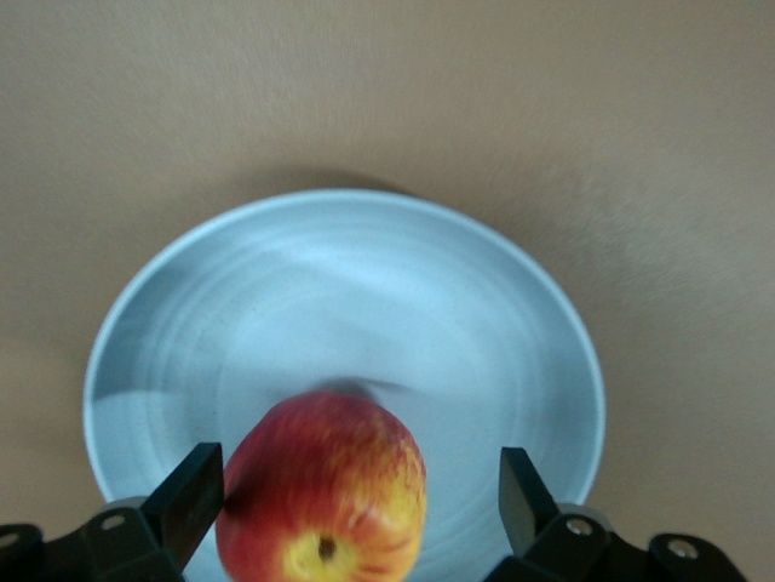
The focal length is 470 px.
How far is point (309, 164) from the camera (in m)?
0.175
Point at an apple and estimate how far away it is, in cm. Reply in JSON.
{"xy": [327, 502], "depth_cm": 12.9}
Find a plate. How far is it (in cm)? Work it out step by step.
Pixel: (383, 291)
Opposite edges: (112, 309), (602, 440)
Size in the image = √((602 − 112)² + (440 − 309)²) = 507 px
True size ≈ 18.8 cm
Depth = focal length × true size ÷ size in the image = 470 × 18.8 ÷ 507 = 17.4 cm
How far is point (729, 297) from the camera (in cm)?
19.8
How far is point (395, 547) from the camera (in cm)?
13.5
